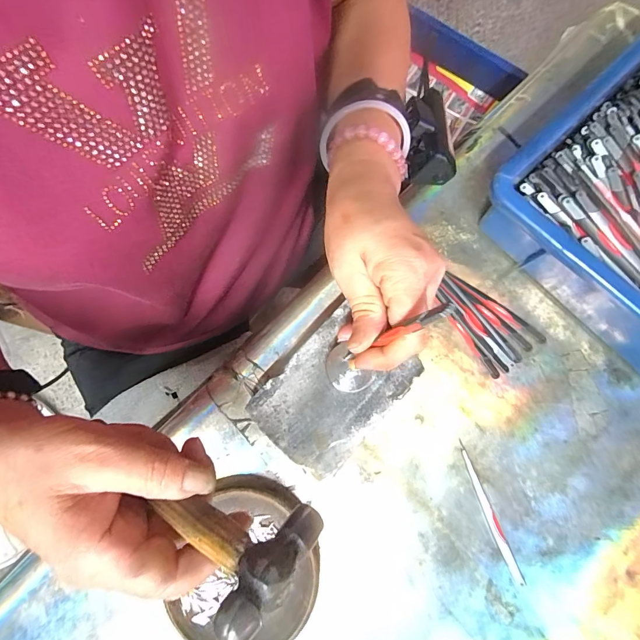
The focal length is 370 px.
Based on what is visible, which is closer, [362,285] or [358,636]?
[362,285]

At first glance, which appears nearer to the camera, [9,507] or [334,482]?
[9,507]

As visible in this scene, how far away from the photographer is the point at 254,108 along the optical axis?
21.9cm

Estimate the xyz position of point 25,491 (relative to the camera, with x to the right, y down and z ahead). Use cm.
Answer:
(-12.9, 7.5, 16.0)

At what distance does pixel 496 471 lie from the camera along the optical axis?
293mm

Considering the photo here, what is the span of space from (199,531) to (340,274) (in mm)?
154

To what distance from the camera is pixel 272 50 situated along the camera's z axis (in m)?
0.20

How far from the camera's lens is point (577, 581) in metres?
0.28

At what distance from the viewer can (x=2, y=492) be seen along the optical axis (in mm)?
161

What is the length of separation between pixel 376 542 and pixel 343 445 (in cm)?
9.0

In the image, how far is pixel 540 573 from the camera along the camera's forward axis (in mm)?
279

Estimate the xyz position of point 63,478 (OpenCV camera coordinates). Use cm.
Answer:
(-11.4, 7.0, 16.2)

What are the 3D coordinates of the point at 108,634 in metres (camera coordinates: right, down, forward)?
(-0.169, 0.250, 0.292)

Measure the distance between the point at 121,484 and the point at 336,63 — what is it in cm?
30.4

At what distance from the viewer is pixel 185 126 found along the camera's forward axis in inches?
8.41

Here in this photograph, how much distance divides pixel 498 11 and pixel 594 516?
4.248 feet

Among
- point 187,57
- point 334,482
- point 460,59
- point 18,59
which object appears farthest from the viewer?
point 460,59

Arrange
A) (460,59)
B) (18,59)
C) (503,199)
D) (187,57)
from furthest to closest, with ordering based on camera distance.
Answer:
(460,59) → (503,199) → (187,57) → (18,59)

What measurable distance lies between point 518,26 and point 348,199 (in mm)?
1207

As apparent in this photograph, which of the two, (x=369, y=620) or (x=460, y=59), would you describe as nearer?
(x=369, y=620)

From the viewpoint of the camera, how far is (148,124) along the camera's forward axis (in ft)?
0.62

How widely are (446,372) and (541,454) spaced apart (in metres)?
0.10

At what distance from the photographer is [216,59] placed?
19.5cm
